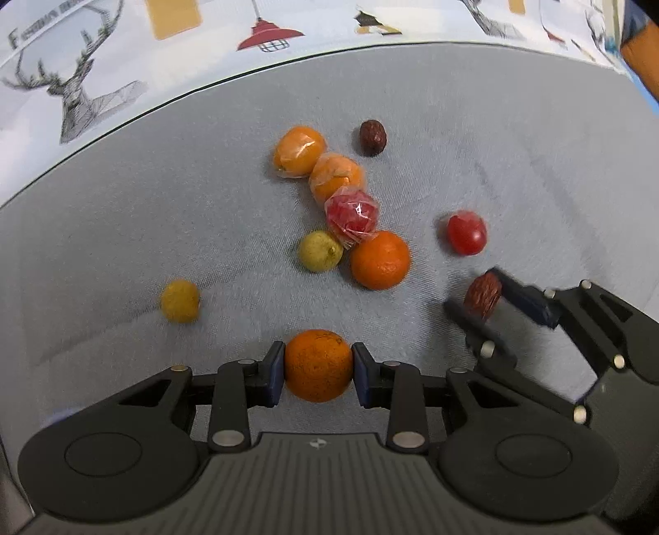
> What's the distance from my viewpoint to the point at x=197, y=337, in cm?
Roughly 16.3 cm from the viewpoint.
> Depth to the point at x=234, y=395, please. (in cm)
7.9 cm or so.
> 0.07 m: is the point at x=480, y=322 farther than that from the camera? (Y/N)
Y.
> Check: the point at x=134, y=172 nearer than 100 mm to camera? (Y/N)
N.
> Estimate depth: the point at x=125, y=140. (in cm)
The point at x=125, y=140 sits about 21.5 cm away.
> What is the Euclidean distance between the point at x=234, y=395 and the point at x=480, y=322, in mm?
Around 129 mm, point to point.
